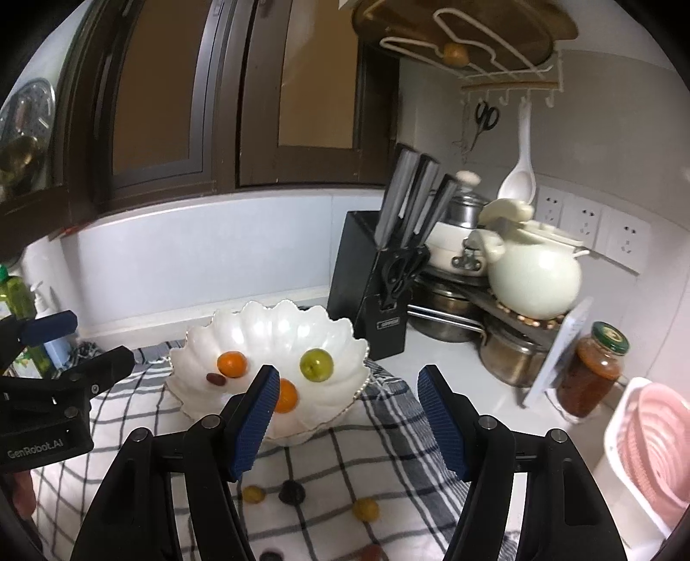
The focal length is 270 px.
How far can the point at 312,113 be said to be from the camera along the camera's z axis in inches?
18.11

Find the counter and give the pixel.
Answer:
[435,358]

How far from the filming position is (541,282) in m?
0.287

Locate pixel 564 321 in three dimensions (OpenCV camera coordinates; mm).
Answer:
(273, 31, 254)

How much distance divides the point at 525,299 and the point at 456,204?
207 mm

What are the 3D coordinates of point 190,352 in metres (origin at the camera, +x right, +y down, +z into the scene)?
(-0.240, 0.083, 0.347)

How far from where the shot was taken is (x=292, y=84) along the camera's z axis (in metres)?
0.405

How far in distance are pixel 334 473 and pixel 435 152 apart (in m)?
0.630

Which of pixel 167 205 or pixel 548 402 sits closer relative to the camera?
pixel 548 402

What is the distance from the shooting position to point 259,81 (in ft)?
1.198

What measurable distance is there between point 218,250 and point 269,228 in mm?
100

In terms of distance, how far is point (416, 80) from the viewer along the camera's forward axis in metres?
0.436

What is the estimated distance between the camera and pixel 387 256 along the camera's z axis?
1.126 feet

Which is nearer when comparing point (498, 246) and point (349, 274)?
point (498, 246)

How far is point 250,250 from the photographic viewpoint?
45.7cm

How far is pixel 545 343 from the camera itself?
0.289 meters

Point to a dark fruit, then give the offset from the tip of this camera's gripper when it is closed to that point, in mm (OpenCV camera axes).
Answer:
[292, 493], offset (-58, 160, 81)

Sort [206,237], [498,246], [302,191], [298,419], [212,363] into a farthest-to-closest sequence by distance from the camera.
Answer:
[302,191], [206,237], [212,363], [298,419], [498,246]

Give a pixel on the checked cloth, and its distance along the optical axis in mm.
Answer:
(327, 458), 272 mm

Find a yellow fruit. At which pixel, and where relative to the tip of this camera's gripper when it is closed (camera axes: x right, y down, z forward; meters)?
(253, 494), offset (-0.099, 0.164, 0.074)

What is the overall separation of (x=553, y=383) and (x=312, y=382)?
42.4cm
